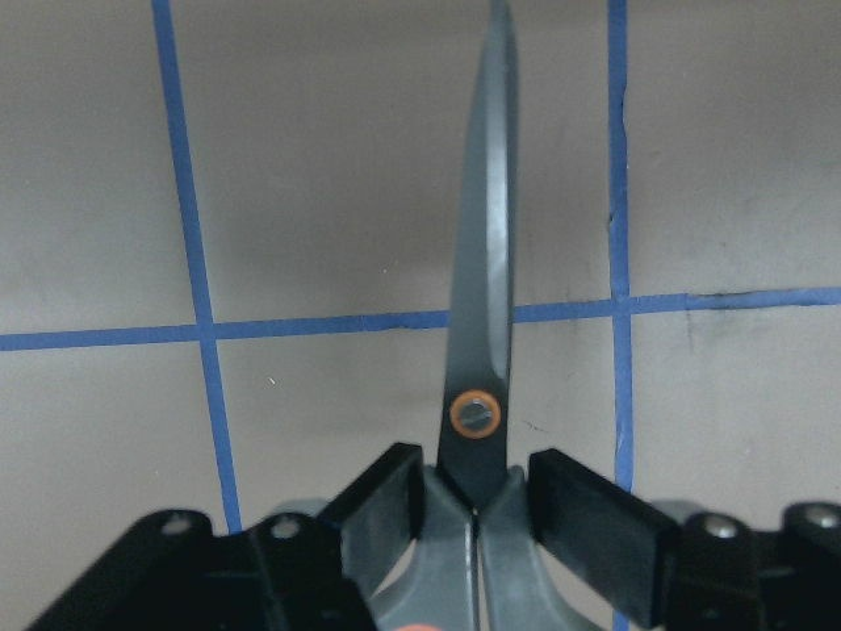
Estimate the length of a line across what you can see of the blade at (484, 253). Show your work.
Real span ≈ 1.4 cm
Edge pixels: (457, 253), (512, 255)
Span in pixels = √((512 - 457)² + (255 - 253)²) = 55 px
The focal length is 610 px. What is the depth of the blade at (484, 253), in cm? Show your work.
Depth = focal length × real span / span in pixels = 610 × 1.4 / 55 = 15.5 cm
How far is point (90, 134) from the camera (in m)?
0.33
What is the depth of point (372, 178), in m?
0.33
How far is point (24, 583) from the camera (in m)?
0.36
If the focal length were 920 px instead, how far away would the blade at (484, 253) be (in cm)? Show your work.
Depth = focal length × real span / span in pixels = 920 × 1.4 / 55 = 23.4 cm
